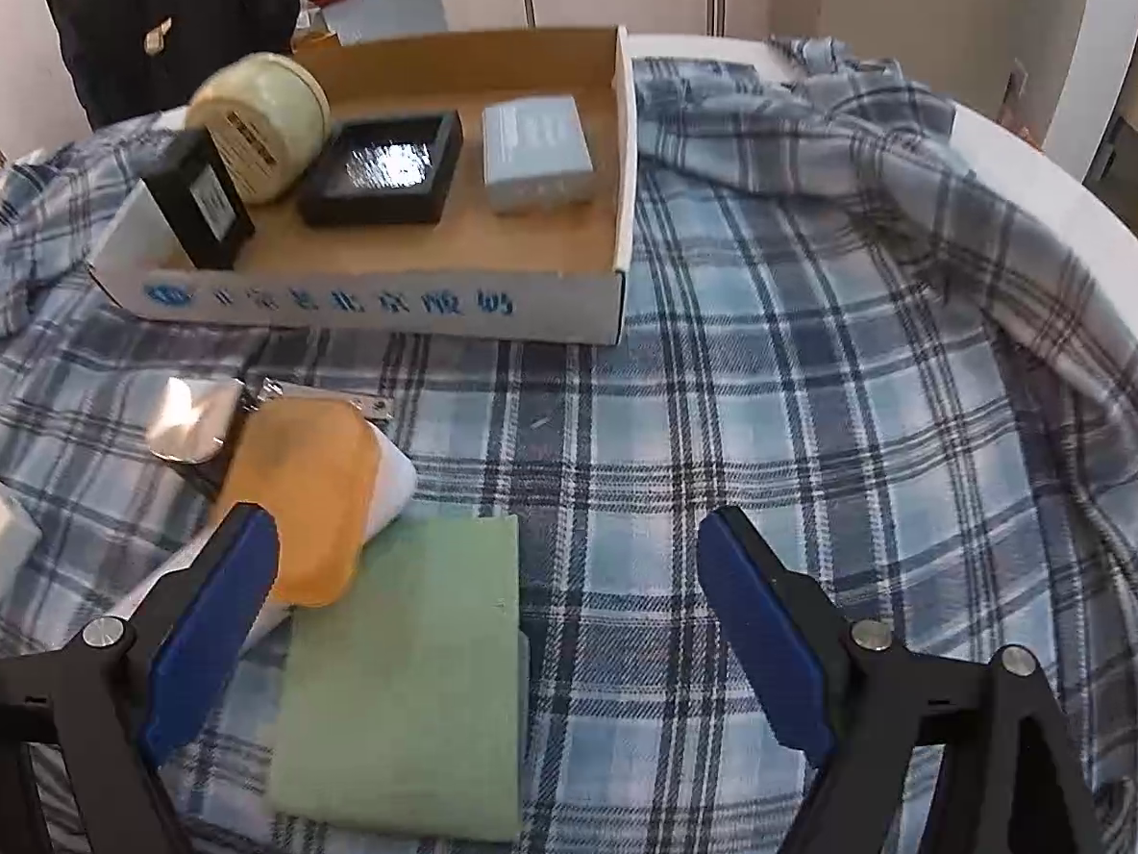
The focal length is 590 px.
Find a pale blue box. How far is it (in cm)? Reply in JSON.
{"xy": [538, 151], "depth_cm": 25.1}
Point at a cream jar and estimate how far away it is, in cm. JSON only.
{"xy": [264, 113], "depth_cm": 24.4}
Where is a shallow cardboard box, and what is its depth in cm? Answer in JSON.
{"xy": [562, 310], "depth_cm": 19.7}
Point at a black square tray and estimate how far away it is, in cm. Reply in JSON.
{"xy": [384, 170], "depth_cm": 27.1}
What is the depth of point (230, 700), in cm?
14.7
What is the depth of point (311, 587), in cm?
14.0
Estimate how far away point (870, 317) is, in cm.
19.8
